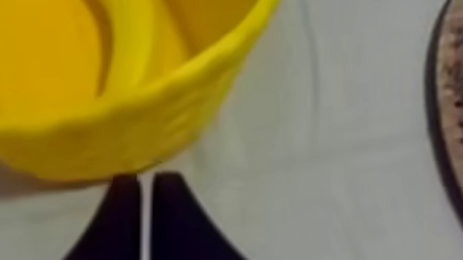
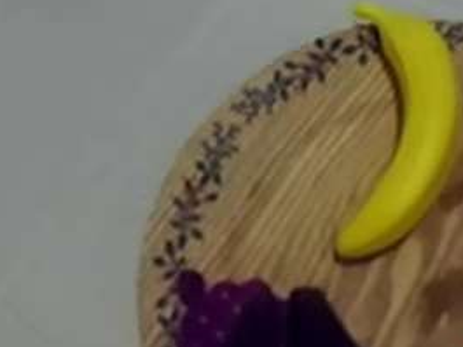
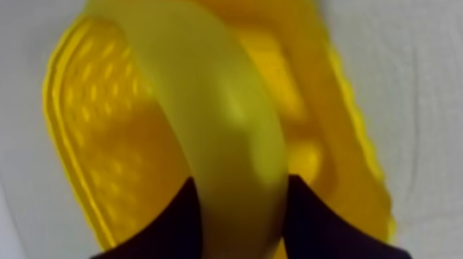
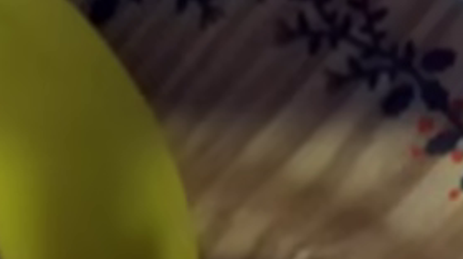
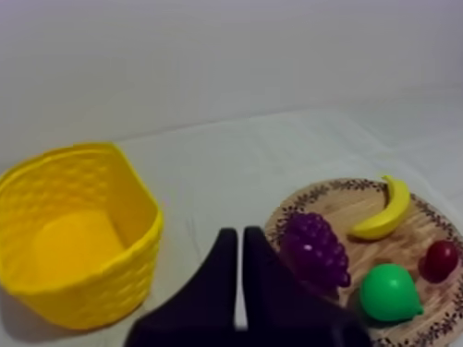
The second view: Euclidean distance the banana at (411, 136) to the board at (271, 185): 9 cm
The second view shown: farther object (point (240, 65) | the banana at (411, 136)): Point (240, 65)
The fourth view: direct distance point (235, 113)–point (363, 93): 3 cm
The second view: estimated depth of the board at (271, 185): 41 cm
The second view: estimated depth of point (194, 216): 40 cm
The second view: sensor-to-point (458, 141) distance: 39 cm
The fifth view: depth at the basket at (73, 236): 48 cm
